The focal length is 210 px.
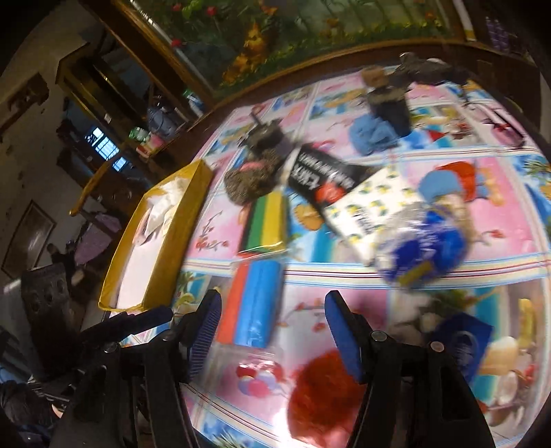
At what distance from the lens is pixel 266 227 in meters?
0.22

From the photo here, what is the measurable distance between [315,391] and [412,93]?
0.46 metres

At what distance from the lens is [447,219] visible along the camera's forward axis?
0.344ft

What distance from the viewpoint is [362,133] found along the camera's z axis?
0.695 ft

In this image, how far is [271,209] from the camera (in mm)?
232

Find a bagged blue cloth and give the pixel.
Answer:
[423, 241]

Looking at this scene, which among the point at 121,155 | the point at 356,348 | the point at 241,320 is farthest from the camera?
the point at 121,155

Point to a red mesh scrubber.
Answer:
[320,389]

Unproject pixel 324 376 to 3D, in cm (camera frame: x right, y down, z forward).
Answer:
(3.1, 8.2, 10.2)

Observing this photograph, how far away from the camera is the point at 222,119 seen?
141.7 cm

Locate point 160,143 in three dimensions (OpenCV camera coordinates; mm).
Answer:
(-1077, -899, 1677)

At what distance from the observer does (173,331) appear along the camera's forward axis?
78mm

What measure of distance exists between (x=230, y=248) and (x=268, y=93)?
1.32 meters

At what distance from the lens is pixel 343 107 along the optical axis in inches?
13.15

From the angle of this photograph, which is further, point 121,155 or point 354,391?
point 121,155

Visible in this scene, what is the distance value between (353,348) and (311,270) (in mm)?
114

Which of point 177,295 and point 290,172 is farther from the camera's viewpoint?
point 177,295

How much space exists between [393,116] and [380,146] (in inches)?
1.85

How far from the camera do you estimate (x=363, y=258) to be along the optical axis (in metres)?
0.14
